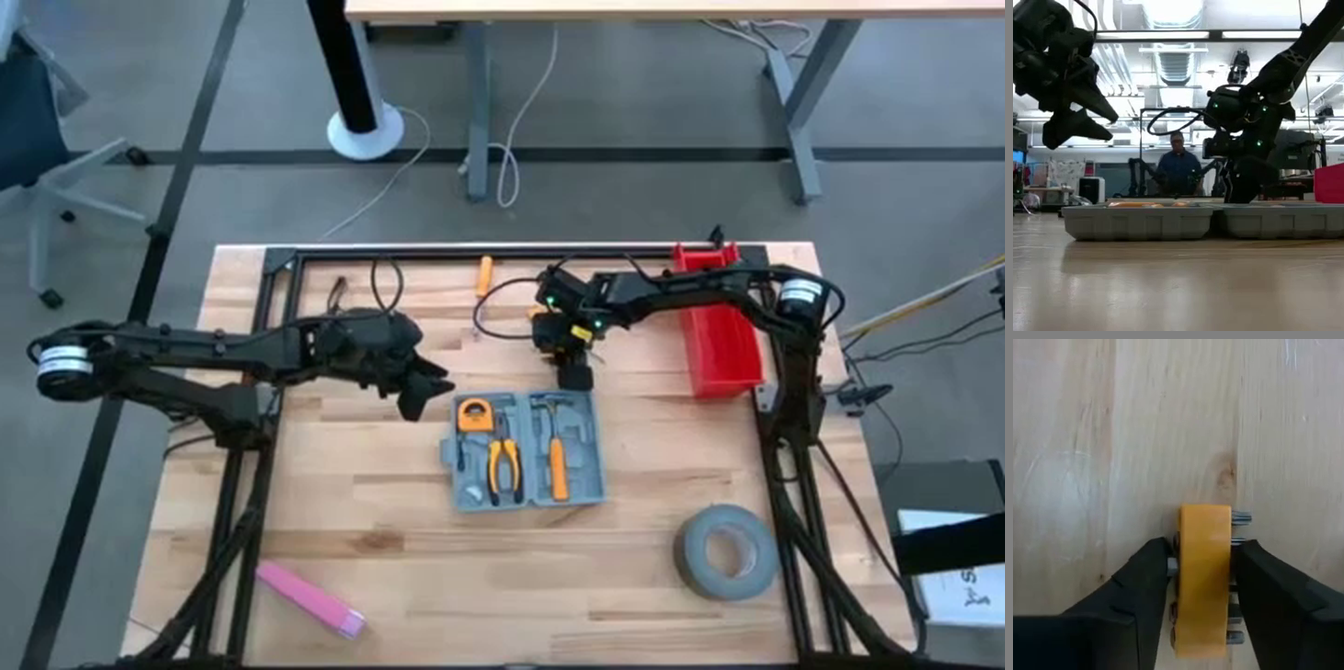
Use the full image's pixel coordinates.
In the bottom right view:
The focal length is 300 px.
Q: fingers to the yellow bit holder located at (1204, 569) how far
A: Approximately 1.2 centimetres.
